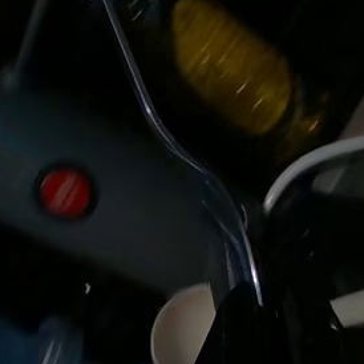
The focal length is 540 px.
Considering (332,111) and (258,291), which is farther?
(332,111)

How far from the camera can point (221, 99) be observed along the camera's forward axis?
483 millimetres

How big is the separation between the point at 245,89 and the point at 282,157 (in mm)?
70

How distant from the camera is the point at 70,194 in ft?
1.28

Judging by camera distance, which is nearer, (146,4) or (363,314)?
(363,314)

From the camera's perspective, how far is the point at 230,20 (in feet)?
1.55

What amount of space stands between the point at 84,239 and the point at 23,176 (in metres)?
0.06

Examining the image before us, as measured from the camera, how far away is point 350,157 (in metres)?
0.44

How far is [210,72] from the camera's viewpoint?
47.9cm

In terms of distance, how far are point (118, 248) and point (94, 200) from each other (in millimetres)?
43

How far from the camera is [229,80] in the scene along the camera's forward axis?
1.576 feet

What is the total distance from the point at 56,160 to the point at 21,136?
0.093 ft

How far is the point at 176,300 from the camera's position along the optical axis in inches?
14.07

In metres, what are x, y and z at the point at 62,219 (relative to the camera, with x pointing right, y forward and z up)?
(-0.087, 0.396, -0.028)

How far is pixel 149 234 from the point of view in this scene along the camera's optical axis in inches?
15.96

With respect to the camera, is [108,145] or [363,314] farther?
[108,145]

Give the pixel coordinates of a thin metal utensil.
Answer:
[136,76]

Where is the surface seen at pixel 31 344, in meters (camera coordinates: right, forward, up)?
(-0.129, 0.460, -0.140)
